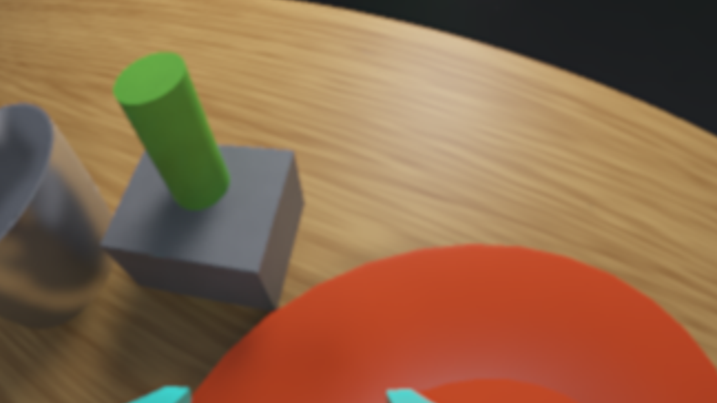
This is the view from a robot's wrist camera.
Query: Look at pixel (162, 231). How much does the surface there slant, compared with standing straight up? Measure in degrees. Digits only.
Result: 90
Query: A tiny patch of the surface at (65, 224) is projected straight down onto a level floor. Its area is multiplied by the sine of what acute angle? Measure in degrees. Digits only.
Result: 2
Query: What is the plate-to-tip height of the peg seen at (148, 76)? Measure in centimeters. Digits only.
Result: 6
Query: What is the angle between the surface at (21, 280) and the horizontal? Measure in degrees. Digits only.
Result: 88
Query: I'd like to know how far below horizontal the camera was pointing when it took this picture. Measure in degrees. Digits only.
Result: 56
